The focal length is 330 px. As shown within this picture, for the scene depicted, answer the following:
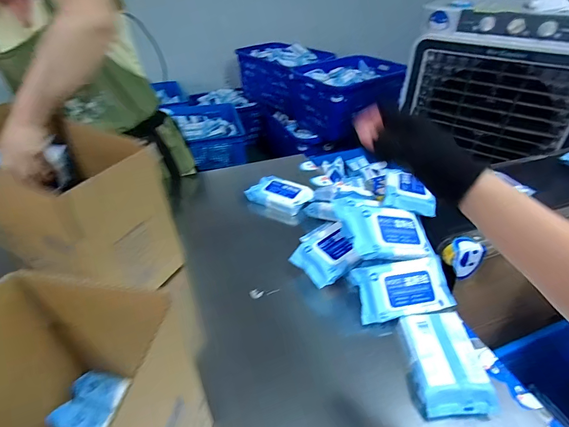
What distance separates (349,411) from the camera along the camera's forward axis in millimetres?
571

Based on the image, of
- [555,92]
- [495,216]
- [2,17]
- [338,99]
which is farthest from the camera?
[338,99]

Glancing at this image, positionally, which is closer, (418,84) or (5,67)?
(5,67)

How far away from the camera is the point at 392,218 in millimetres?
645

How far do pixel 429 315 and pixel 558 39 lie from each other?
1220mm

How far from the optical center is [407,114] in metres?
1.648

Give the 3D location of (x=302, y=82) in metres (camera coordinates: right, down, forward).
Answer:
(0.129, -0.959, 2.402)

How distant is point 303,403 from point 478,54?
1.458 metres

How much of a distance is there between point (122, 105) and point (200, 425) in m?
0.784

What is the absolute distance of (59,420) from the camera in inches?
15.02

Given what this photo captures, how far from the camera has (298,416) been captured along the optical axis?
57.3 cm

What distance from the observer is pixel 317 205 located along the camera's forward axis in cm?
81.1

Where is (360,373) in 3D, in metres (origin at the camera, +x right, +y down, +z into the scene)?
(0.139, 0.291, 0.596)

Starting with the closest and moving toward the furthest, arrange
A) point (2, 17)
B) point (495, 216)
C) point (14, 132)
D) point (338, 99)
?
point (495, 216) < point (14, 132) < point (2, 17) < point (338, 99)

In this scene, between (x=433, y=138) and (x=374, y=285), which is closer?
(x=374, y=285)

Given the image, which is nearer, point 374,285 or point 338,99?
point 374,285

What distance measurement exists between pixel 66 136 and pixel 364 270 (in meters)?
0.671

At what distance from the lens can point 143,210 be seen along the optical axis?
0.578 meters

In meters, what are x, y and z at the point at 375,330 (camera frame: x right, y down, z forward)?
(0.173, 0.222, 0.623)

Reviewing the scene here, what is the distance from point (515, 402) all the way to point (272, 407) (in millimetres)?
390

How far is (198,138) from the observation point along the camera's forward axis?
204.4 centimetres

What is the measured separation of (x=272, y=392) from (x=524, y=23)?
1.501 m

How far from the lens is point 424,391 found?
499 millimetres
